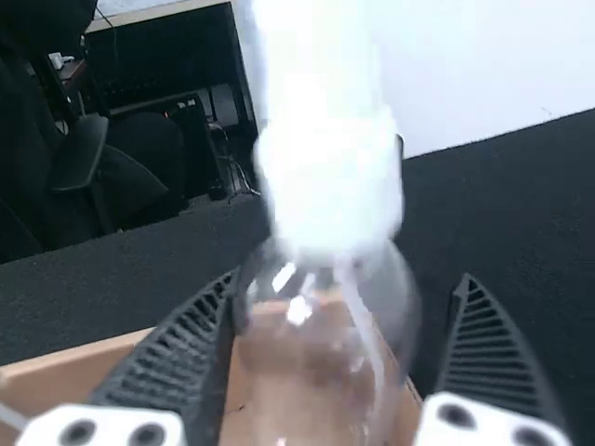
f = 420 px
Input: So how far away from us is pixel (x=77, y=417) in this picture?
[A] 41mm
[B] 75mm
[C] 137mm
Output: B
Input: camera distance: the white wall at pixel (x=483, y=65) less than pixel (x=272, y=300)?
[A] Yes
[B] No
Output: B
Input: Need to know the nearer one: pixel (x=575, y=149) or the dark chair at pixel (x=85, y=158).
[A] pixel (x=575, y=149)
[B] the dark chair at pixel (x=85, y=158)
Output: A
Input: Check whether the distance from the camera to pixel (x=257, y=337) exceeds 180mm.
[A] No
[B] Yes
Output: A
